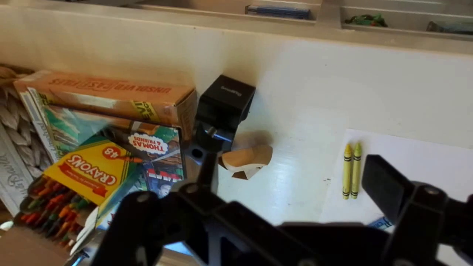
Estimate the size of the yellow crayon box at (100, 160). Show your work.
True size ≈ 8.1 cm
Opposite edges: (71, 189), (117, 144)
Size in the image = sqrt((117 - 71)^2 + (189 - 144)^2) = 64 px
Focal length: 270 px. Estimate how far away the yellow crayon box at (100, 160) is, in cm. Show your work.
Depth = focal length * true size / size in the image = 270 * 8.1 / 64 = 34.2 cm
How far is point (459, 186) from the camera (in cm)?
32.5
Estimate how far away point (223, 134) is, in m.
0.269
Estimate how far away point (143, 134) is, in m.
0.343
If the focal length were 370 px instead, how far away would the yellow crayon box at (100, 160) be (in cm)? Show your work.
Depth = focal length * true size / size in the image = 370 * 8.1 / 64 = 46.8 cm
